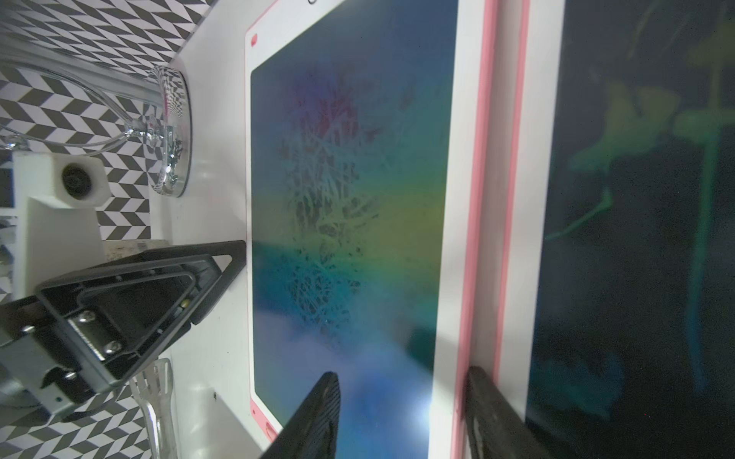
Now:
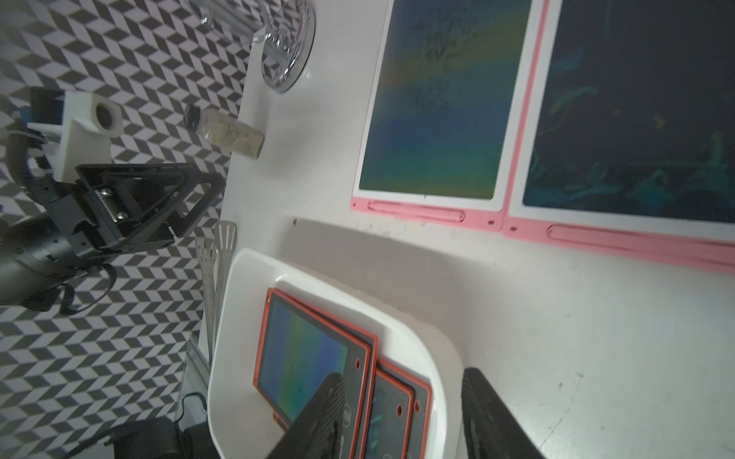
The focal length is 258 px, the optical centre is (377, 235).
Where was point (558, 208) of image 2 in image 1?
out of view
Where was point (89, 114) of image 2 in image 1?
moved
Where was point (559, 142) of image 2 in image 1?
out of view
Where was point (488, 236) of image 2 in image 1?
out of view
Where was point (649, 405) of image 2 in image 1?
out of view
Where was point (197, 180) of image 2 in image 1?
moved
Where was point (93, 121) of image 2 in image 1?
moved
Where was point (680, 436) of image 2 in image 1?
out of view
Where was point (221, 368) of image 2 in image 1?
out of view
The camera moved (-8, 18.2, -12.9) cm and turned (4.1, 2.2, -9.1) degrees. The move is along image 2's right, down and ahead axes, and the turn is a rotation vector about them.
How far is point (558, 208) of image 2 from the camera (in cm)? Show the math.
Match in image 1: out of view, so can't triangulate
Depth by eye ≈ 18.1 cm
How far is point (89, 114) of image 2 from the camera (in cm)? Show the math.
Match in image 1: it moved, so can't triangulate
Depth by eye ≈ 23.3 cm
